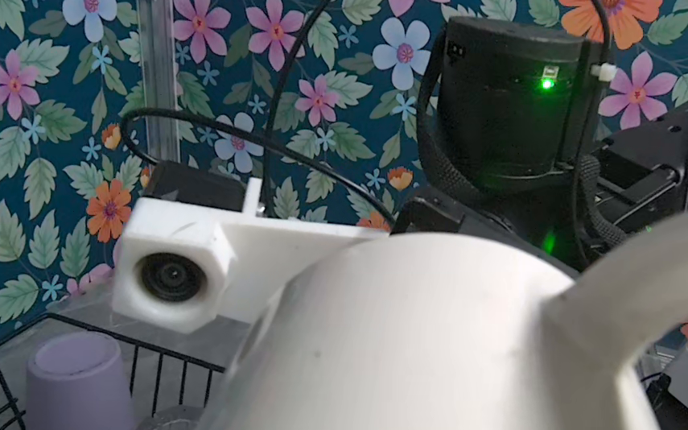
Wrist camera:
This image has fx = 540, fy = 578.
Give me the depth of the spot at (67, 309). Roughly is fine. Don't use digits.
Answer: Seven hundred sixty-nine millimetres.
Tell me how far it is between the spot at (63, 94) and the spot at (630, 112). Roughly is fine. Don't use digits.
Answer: Seven hundred twenty-nine millimetres.
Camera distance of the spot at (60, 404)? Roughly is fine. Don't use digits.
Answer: Four hundred nineteen millimetres.
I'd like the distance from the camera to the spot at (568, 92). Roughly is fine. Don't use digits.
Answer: Two hundred twenty-five millimetres.
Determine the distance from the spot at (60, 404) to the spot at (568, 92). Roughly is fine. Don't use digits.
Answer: Three hundred ninety-eight millimetres.
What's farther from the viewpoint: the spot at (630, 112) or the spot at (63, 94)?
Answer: The spot at (63, 94).
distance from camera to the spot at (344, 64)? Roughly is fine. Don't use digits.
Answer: Seven hundred eighty-nine millimetres.
